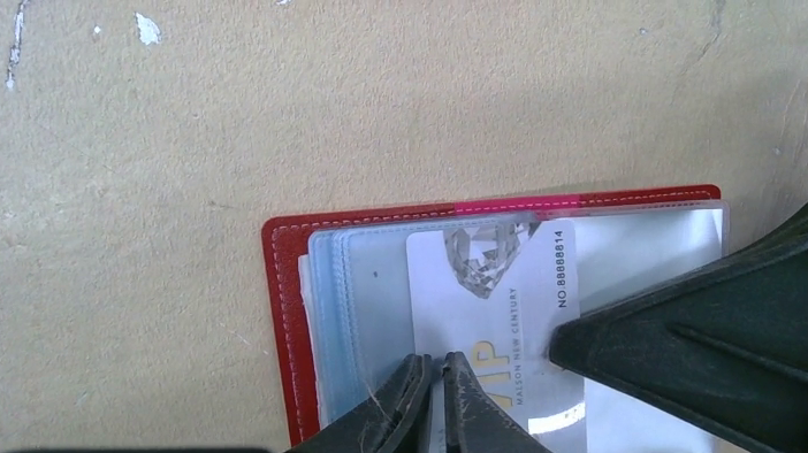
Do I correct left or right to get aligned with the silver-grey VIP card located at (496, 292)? right
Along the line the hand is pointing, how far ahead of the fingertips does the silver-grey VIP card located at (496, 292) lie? ~0.9 inches
